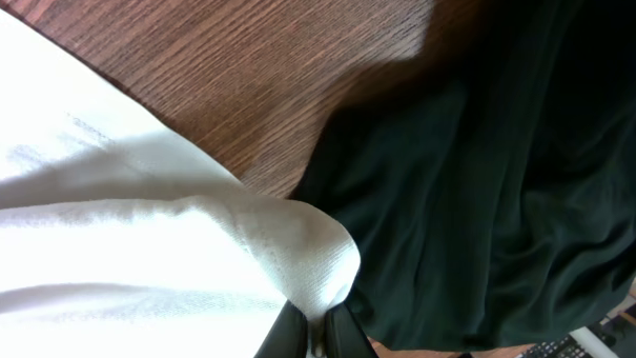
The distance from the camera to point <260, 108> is 148mm.
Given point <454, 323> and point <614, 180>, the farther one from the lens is point <454, 323>.
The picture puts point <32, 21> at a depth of 117mm.
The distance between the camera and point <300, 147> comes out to 161mm.
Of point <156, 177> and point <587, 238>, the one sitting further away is point <587, 238>.
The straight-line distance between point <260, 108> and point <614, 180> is 211mm.
